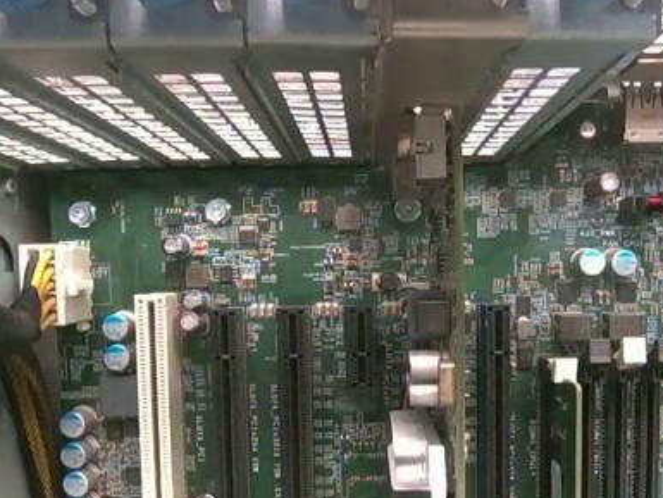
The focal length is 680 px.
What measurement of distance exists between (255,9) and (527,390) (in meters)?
0.148

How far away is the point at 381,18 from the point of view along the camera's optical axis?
104 mm

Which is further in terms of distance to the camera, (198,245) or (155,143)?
(198,245)

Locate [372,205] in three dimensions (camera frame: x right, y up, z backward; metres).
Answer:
(0.013, 0.013, -0.212)

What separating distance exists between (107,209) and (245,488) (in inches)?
3.80

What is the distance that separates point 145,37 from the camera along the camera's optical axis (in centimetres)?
10.6

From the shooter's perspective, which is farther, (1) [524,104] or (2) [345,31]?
(1) [524,104]

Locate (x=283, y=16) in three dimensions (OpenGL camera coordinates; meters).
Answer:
(-0.007, 0.034, -0.104)

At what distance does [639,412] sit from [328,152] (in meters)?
0.124

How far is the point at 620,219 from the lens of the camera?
207 millimetres

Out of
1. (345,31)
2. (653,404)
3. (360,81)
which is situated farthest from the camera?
(653,404)

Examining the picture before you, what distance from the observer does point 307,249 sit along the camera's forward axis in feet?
0.697

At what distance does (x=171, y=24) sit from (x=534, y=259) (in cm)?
13.9

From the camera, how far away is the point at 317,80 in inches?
4.86

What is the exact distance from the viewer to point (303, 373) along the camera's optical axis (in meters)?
0.209

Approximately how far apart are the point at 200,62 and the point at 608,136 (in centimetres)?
13.7

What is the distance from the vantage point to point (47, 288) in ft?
0.618

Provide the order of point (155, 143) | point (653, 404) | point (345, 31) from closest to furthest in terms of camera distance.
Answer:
point (345, 31)
point (155, 143)
point (653, 404)

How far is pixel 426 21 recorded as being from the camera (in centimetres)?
10.1

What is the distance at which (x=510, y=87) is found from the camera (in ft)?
0.418

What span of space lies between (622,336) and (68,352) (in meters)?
0.172

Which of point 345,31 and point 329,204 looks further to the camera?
point 329,204

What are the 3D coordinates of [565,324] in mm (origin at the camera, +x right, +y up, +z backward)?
(72, -23, -203)
